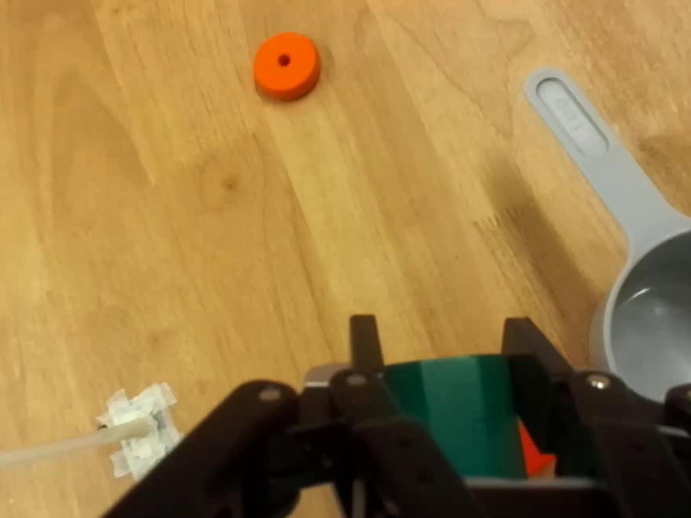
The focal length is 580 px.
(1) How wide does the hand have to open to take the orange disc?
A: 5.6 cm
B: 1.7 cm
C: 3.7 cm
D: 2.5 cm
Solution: C
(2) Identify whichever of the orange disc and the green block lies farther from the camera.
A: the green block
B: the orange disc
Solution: B
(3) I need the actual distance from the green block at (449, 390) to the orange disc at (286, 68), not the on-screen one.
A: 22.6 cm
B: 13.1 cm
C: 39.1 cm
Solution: A
